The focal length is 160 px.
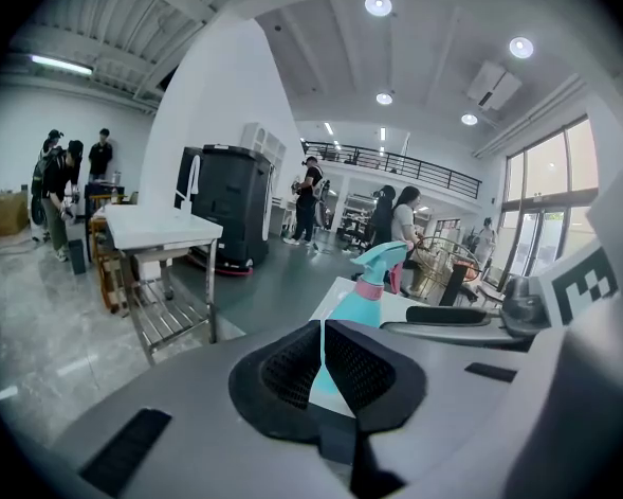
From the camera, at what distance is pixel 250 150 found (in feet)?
3.445

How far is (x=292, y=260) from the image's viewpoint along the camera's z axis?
6.541 ft

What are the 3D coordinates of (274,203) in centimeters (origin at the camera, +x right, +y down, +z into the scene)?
(-61.7, -74.9, 255.4)

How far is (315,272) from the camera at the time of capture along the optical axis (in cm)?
179.6

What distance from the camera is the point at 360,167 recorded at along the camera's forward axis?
5354 mm

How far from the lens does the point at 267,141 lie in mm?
2422

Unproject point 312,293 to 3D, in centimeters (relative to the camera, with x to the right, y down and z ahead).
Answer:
(0.7, 37.4, 131.9)

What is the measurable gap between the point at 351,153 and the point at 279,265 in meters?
6.168

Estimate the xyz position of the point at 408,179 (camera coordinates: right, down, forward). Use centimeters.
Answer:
(341.4, -245.5, 475.8)

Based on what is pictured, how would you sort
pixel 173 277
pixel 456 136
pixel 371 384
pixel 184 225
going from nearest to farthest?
pixel 371 384, pixel 184 225, pixel 173 277, pixel 456 136

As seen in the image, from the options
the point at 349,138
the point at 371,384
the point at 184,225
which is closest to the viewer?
the point at 371,384

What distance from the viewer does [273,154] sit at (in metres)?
2.715

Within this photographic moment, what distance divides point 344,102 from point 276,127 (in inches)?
158.63

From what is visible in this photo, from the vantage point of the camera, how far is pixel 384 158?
5.252 metres

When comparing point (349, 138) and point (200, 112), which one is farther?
point (349, 138)

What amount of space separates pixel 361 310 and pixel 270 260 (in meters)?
1.730

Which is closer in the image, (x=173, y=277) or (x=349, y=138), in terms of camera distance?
(x=173, y=277)

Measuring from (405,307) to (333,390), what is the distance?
14.53 inches

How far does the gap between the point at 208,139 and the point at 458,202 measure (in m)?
7.014

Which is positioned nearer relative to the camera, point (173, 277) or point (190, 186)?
point (190, 186)

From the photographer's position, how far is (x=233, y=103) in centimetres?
167.5

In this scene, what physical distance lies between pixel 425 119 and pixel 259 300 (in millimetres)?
7054

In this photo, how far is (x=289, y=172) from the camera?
11.800 ft
